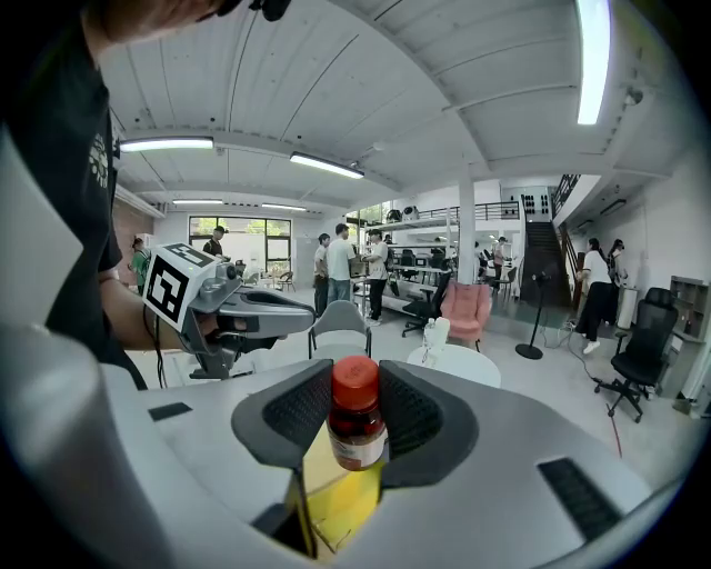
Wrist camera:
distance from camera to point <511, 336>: 213.5 centimeters
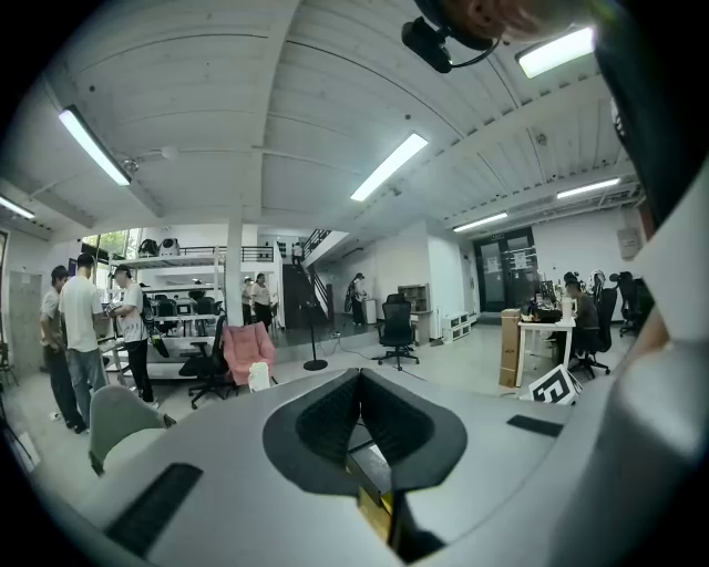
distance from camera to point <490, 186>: 222.9 centimeters
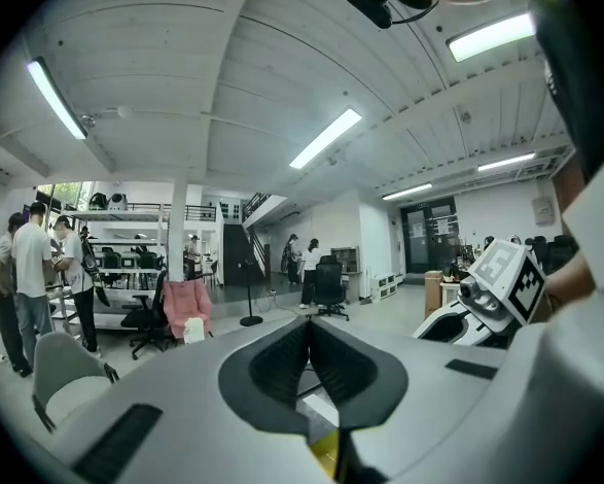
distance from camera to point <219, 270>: 435.0 centimeters
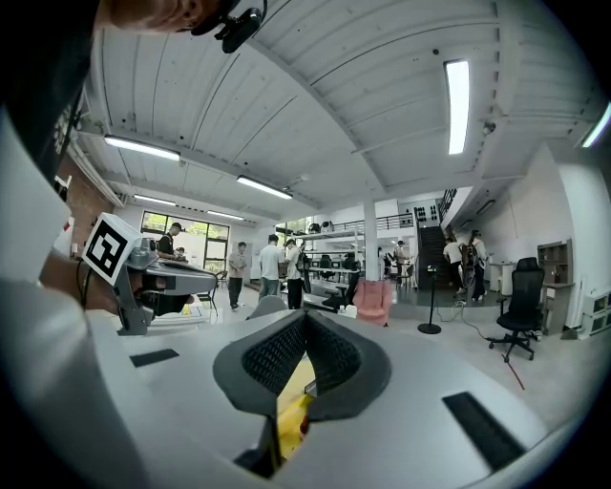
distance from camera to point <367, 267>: 305.4 centimeters
